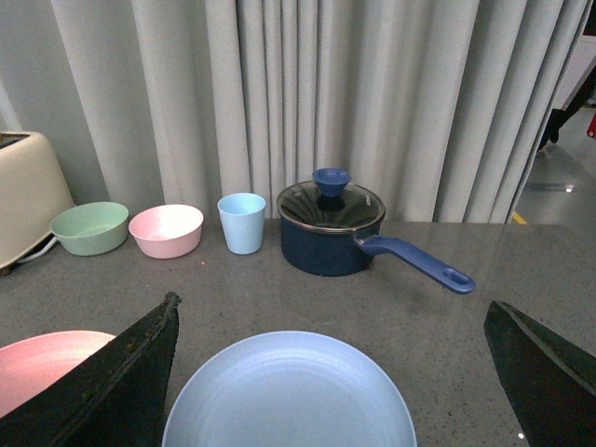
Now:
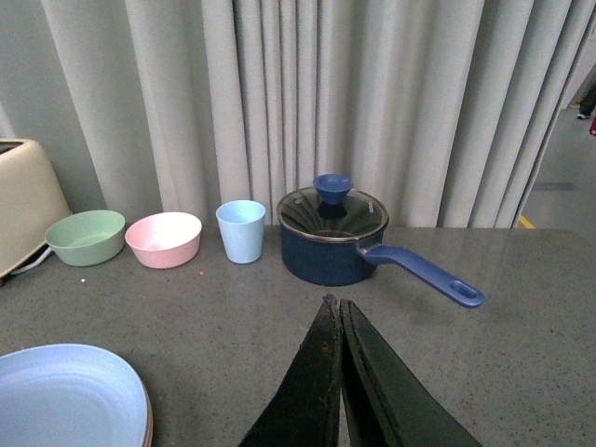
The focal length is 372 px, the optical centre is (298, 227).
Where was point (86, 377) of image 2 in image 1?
hidden
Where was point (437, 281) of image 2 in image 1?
[430, 269]
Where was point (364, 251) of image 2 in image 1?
[361, 242]
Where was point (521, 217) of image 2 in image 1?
[514, 213]
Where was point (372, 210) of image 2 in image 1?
[369, 203]
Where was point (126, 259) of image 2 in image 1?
[129, 249]
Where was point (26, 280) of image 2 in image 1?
[32, 269]
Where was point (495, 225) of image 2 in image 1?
[490, 220]
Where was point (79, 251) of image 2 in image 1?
[84, 241]
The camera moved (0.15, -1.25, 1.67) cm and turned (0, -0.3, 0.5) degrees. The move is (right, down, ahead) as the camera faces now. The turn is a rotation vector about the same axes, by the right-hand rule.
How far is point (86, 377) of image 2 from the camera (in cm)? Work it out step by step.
In image 1: hidden, so can't triangulate
Depth by eye ~ 38.9 cm
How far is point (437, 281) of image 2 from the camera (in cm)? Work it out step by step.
In image 1: (430, 269)
Lens distortion: small
Corrected for the turn = (430, 269) rotated by (0, 0.3, -0.5) degrees = (433, 268)
Shift in y = 268 - 281 = -13 px
Pixels from centre = 268 - 227 = 41 px
Depth = (focal length * move down - pixels from centre * move ahead) / shift = (372 * (-1.25) - 41 * 1.67) / (-13) = (-465 - 68.47) / (-13) = -533.47 / (-13) = 41.0 cm
